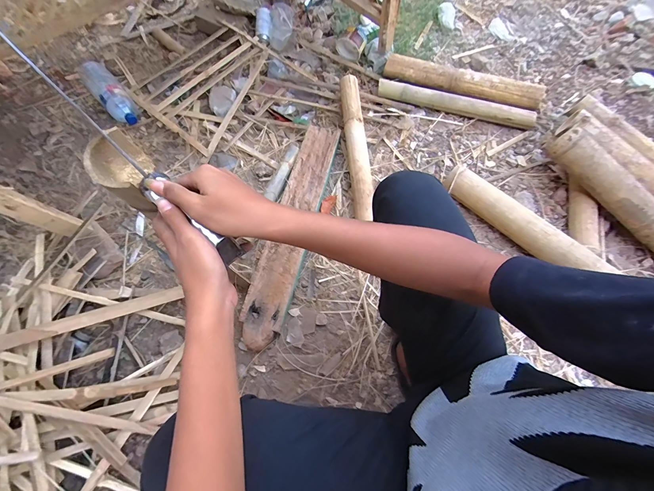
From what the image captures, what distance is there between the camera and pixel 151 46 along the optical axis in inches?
45.62

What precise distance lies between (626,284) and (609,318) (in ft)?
0.114

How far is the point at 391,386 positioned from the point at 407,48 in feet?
3.769

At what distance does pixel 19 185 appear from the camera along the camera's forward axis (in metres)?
0.895

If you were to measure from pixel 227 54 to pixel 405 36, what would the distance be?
69.6cm

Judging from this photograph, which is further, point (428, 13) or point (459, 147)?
point (428, 13)

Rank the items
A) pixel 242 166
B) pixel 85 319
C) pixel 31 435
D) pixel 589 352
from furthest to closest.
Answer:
pixel 242 166 → pixel 85 319 → pixel 31 435 → pixel 589 352

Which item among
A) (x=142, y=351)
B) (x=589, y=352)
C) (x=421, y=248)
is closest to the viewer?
(x=589, y=352)

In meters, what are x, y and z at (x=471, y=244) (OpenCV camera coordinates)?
(0.163, -0.001, 0.324)

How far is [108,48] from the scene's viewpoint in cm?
114.5

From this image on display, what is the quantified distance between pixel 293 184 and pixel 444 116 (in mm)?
582

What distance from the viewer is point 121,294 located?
0.730 m

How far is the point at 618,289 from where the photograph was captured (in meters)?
0.222

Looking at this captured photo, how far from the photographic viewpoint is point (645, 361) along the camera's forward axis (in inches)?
7.82

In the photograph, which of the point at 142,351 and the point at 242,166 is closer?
the point at 142,351

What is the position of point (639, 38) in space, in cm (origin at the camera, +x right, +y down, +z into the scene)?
(117.3, -77.7, 108.0)

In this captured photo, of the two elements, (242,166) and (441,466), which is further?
(242,166)

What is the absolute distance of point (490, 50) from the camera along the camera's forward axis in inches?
42.69

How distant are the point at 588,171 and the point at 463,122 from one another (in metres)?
0.388

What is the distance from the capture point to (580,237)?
76.7 centimetres

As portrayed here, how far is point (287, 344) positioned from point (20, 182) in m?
0.985

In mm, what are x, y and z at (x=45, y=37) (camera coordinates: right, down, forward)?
(-1024, -759, 1048)

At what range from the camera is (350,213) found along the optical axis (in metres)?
0.853
